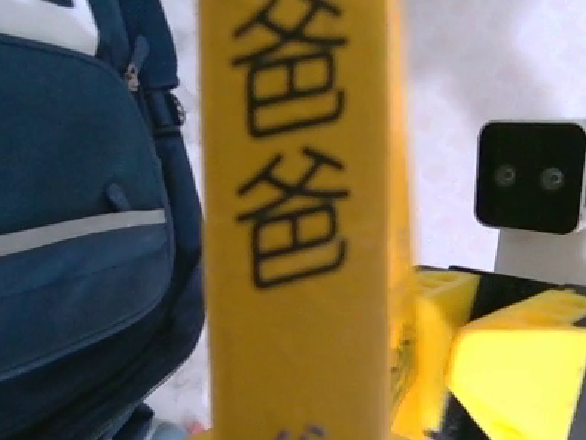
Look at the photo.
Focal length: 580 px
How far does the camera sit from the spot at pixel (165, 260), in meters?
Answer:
0.368 meters
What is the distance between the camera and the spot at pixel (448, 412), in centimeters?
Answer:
19.8 centimeters
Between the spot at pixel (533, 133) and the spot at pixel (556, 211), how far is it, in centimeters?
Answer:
3.0 centimeters
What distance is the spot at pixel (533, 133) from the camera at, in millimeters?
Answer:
212 millimeters
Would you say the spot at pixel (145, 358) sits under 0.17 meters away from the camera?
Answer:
nope
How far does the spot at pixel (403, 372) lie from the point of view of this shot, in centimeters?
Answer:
16.9 centimeters
